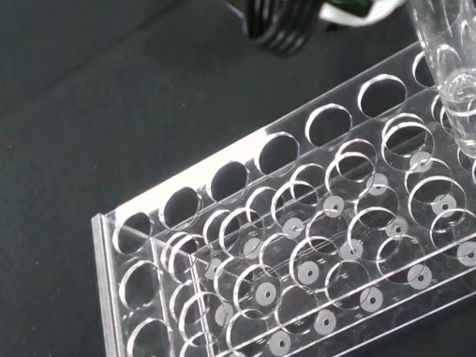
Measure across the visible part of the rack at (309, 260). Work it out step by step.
Real size ≈ 10.2 cm
Edges: (323, 95), (441, 308)
Size in the image = √((441 − 323)² + (308 − 95)²) = 244 px
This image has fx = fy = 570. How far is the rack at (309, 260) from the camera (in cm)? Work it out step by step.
Distance from the camera = focal length × real size / size in the image = 570 × 10.2 / 244 = 23.8 cm
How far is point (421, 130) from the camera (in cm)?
25.5
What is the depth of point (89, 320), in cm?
31.9
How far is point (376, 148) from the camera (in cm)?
25.5
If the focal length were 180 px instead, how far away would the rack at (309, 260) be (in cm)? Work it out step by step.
Distance from the camera = focal length × real size / size in the image = 180 × 10.2 / 244 = 7.5 cm
